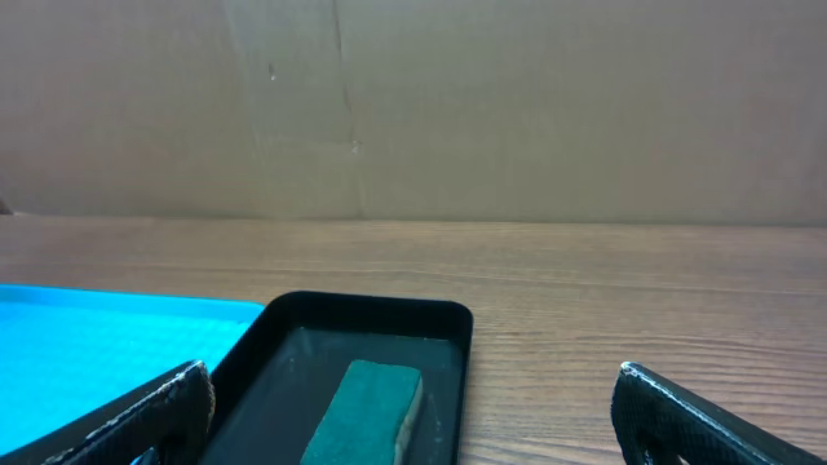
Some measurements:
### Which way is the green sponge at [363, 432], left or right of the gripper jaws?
Easy: left.

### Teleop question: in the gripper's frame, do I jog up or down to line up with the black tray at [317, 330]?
It's down in the gripper's frame.

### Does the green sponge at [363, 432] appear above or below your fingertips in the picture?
The green sponge at [363, 432] appears below the fingertips in the picture.

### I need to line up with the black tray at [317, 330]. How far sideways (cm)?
9.2 centimetres left or so.

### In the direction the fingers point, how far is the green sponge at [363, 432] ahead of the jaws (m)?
Estimated 0.117 metres.

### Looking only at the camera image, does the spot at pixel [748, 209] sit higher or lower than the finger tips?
In the camera image, the spot at pixel [748, 209] appears higher than the finger tips.

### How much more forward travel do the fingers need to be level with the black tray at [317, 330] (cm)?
About 25.9 centimetres, forward only.

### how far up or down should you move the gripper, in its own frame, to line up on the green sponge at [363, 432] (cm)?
Move the gripper 15.7 centimetres down.

